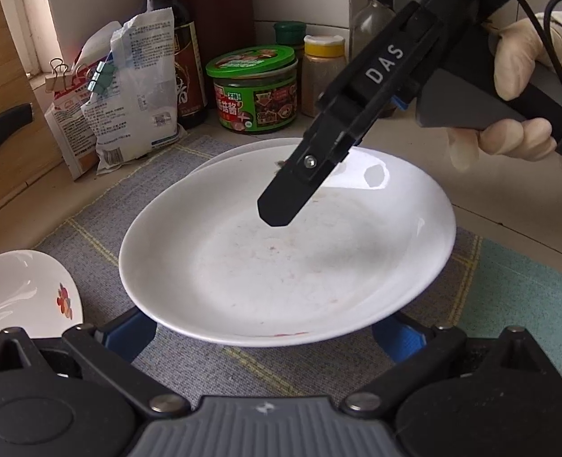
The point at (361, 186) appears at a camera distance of 19.0 cm.
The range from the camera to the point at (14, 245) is 25.1 cm.
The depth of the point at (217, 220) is 18.7 cm.
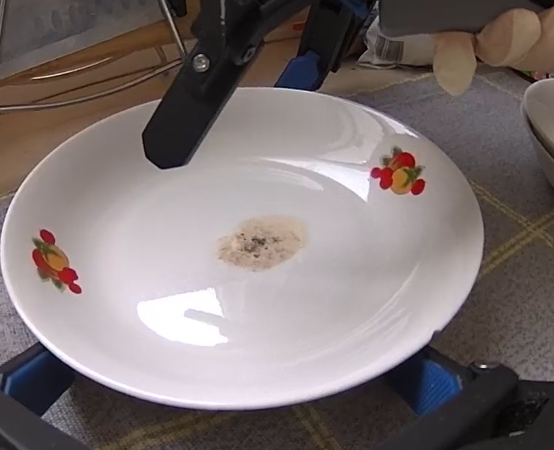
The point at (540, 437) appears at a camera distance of 6.4 cm.
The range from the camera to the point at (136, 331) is 14.4 cm.
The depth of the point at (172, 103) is 14.1 cm.
